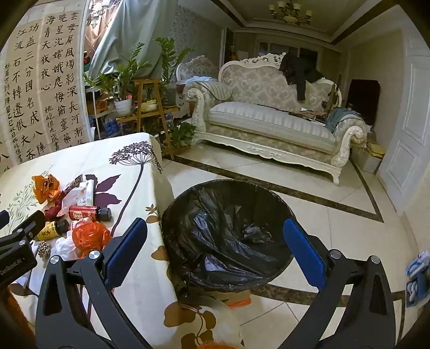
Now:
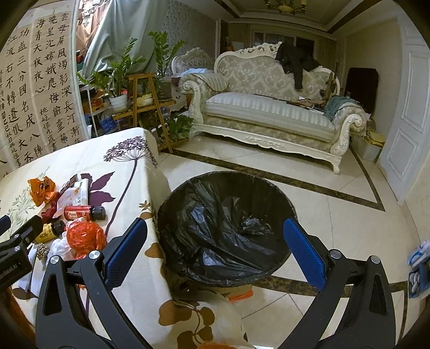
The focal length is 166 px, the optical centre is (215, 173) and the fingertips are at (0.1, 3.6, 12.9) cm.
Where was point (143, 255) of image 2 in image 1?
[149, 258]
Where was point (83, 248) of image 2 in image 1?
[89, 248]
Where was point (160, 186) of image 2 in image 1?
[165, 192]
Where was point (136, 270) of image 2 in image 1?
[144, 272]
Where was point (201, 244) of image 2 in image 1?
[203, 250]
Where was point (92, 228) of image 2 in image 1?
[98, 229]
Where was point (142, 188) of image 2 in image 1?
[149, 192]
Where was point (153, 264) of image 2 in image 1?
[160, 267]
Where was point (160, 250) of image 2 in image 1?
[165, 253]
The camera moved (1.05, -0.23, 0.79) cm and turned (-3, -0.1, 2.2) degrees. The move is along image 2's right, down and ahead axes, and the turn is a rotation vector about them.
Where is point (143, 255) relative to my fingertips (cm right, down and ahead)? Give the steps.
Same point in image 1: (149, 258)
Lens distortion: too large to triangulate
Depth ~ 16.0 cm
Right of the camera ~ -8.3 cm
Down from the camera ~ 9.5 cm
From the fingertips = (right, down, depth) - fingertips = (-8.3, 9.5, 16.0) - (0.1, 3.6, 12.9) = (-8.4, 5.9, 3.1) cm
Between the fingers? no
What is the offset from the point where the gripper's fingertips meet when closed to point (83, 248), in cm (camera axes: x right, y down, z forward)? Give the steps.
Same point in image 1: (89, 248)
Lens distortion: too large to triangulate
Depth ~ 12.3 cm
Right of the camera ~ -14.3 cm
Down from the camera ~ 8.2 cm
From the fingertips = (right, down, depth) - fingertips = (-14.3, 8.2, 12.3) - (0.1, 3.6, 12.9) = (-14.4, 4.6, -0.6) cm
Between the fingers? no
